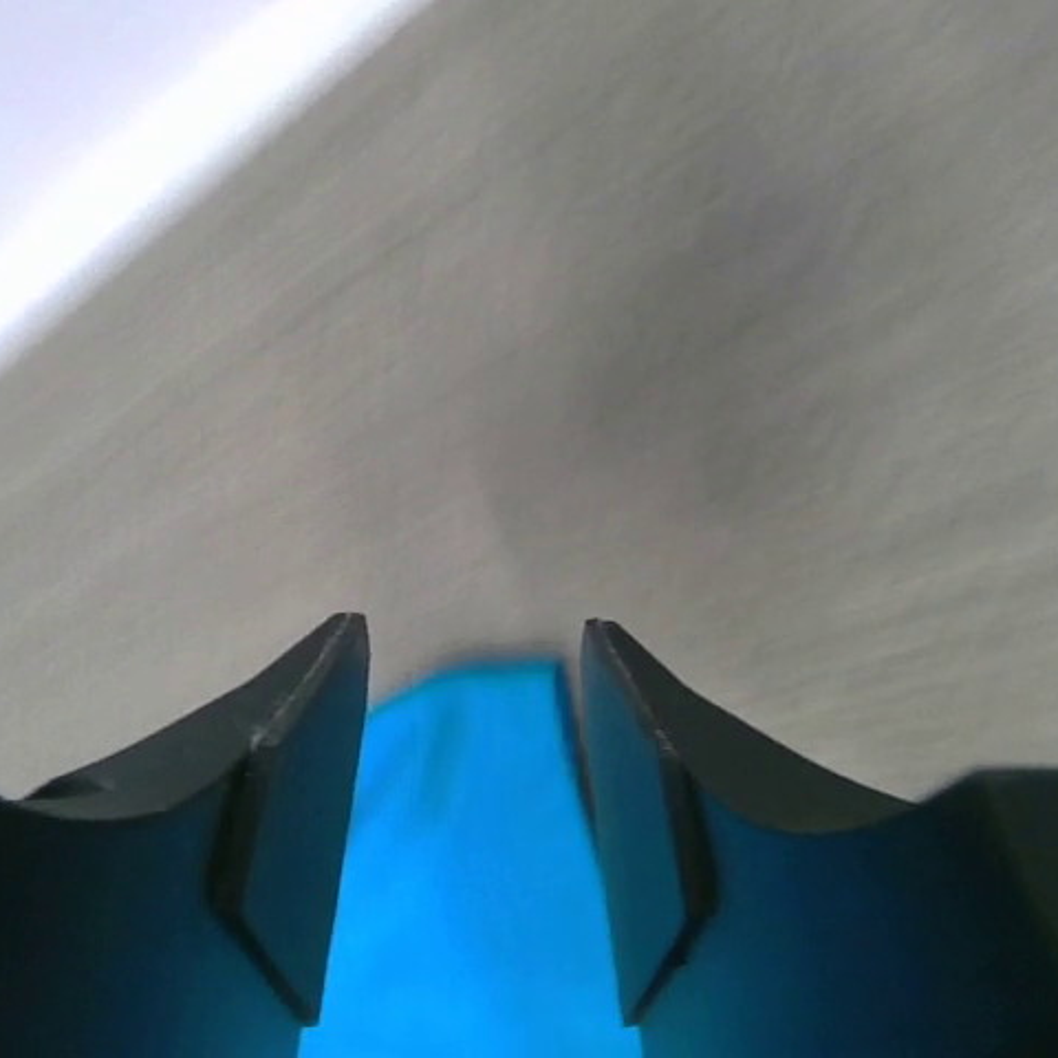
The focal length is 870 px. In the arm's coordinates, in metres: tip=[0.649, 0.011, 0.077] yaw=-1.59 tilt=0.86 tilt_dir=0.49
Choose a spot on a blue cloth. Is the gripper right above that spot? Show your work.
Blue cloth: at (470, 948)
Going straight down, the gripper lands at: (575, 583)
Error right in the picture ~ -0.030 m
Error up in the picture ~ -0.103 m
Picture right, in the arm's axes = (cos(yaw), sin(yaw)) = (cos(-1.59), sin(-1.59)) = (-0.019, -1.000)
Picture up, in the arm's axes = (-sin(yaw), cos(yaw)) = (1.000, -0.019)
Move = error right * picture right + error up * picture up = -0.030 * (-0.019, -1.000) + (-0.103) * (1.000, -0.019) = (-0.102, 0.032) m
New position = tip + move = (0.649, 0.011) + (-0.102, 0.032) = (0.547, 0.043) m
Distance to move = sqrt((-0.102)**2 + 0.032**2) = 0.107 m
Lined up (within 0.02 m)? 0.107 >= 0.02, so no
